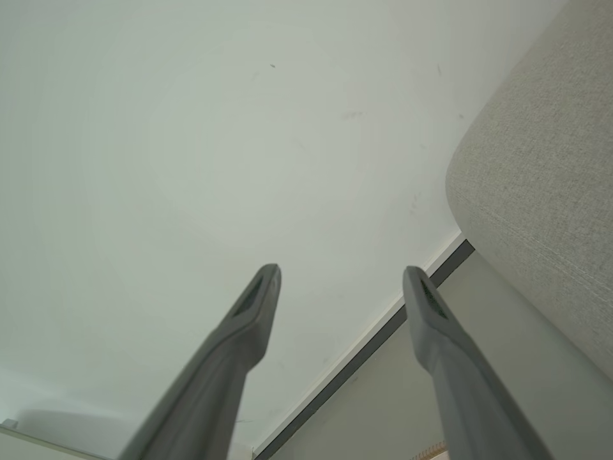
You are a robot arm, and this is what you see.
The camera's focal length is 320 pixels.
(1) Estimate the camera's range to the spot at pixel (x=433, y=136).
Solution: Around 0.621 metres
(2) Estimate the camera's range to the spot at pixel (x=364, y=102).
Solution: Around 0.598 metres
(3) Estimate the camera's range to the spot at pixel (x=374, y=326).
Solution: Around 0.808 metres
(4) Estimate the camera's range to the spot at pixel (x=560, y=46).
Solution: Around 0.274 metres
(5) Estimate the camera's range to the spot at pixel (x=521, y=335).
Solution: Around 0.504 metres
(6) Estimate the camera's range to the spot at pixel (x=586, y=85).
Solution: Around 0.221 metres
